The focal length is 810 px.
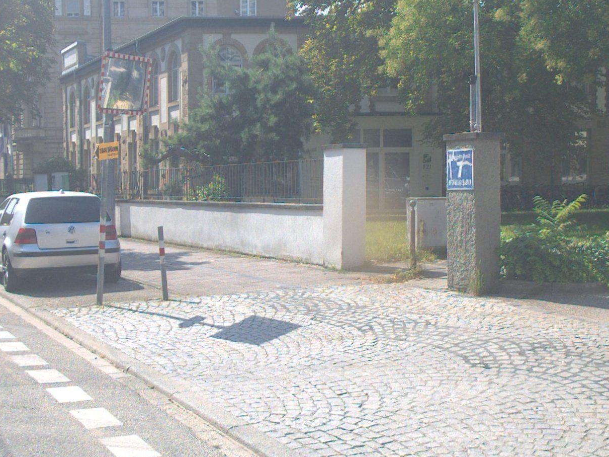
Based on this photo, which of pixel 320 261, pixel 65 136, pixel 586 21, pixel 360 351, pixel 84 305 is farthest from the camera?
pixel 65 136

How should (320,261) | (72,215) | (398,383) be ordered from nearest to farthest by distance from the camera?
(398,383)
(72,215)
(320,261)

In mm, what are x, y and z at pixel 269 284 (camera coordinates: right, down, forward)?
(-513, 769, 11807)

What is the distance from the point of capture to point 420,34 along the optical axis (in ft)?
63.8

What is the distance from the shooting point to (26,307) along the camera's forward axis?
10.7 meters

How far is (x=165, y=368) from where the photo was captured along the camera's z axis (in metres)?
7.07

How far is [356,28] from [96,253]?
756 inches

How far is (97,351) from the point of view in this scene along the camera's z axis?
7.88 meters

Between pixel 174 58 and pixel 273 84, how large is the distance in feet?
34.0

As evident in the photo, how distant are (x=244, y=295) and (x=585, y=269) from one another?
4.32m

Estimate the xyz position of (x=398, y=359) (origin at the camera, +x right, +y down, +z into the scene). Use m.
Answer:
(0.83, 1.10, 7.29)

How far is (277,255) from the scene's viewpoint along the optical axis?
48.8ft

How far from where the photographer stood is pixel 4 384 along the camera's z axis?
6.24m

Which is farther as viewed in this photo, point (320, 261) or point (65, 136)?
point (65, 136)

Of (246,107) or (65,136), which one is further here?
(65,136)

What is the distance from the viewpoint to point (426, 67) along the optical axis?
20.0 meters

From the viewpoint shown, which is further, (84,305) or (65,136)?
(65,136)

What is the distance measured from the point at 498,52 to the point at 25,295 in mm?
12342

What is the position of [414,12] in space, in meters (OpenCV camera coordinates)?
(2.65, -4.95, 19.50)

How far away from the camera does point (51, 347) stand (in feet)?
26.1

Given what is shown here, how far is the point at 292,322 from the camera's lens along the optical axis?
29.2ft

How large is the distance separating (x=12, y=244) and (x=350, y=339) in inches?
242

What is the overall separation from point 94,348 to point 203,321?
153cm
